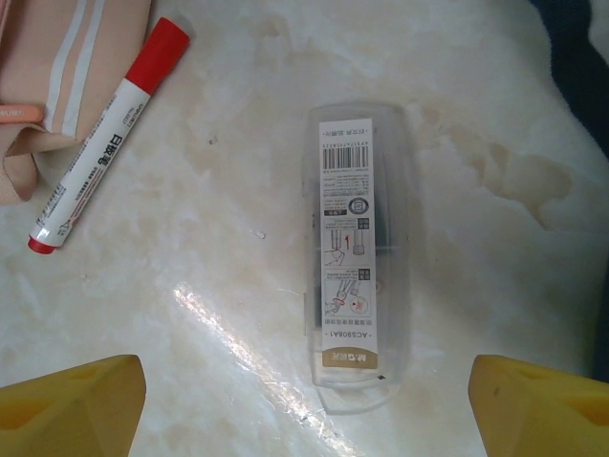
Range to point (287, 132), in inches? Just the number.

7.6

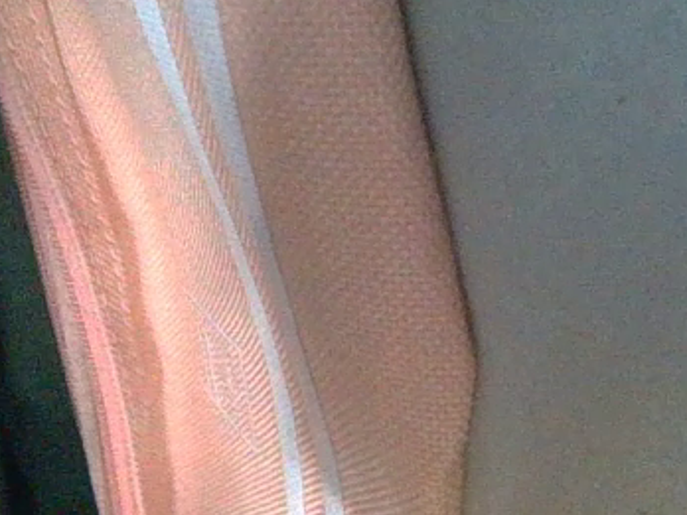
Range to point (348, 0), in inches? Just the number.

3.2

